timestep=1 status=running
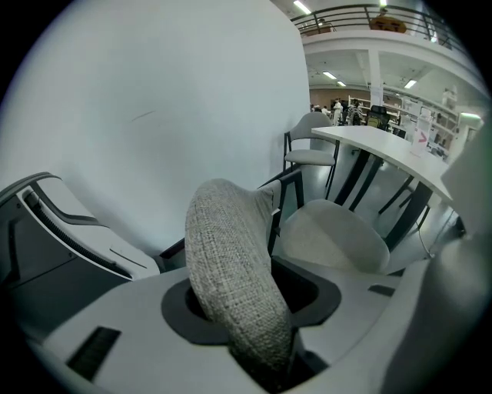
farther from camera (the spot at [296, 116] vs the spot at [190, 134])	The spot at [296, 116].
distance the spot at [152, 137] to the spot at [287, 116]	130.0 cm.
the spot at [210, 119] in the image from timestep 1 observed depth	67.6 cm.
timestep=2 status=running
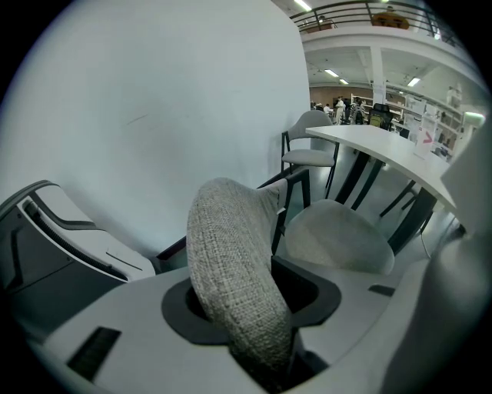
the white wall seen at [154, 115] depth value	46.1 cm.
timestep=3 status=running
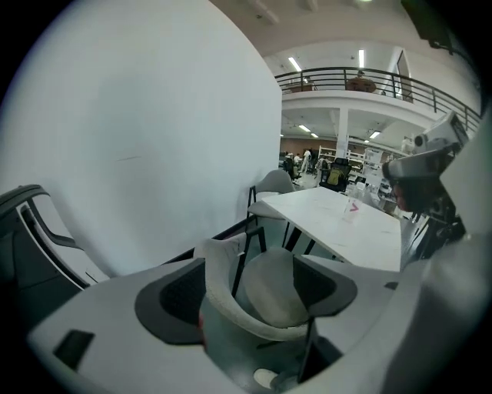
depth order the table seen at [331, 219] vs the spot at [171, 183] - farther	The spot at [171, 183].
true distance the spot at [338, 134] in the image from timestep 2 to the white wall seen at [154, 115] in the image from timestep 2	89.4 cm.
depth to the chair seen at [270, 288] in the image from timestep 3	48.1 cm.
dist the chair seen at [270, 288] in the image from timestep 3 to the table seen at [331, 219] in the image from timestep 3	44.9 cm.
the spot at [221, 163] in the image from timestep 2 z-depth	86.9 cm.
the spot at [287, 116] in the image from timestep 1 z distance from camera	111.3 cm.
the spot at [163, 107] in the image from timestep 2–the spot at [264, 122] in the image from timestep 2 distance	81.1 cm.
